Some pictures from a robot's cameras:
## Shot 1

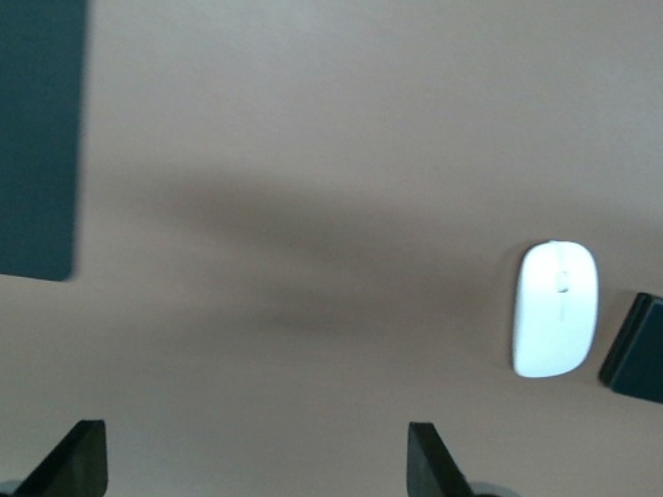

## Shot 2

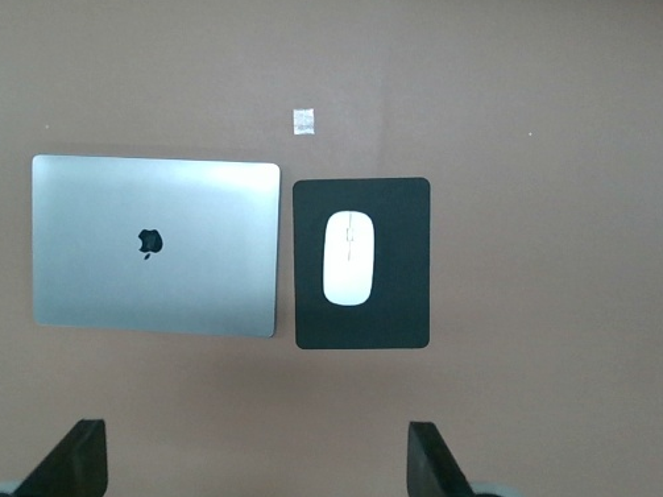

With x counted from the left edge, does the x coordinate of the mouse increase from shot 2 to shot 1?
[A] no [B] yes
B

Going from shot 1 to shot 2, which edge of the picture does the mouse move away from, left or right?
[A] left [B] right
B

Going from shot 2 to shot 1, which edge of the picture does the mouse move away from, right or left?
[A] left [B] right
A

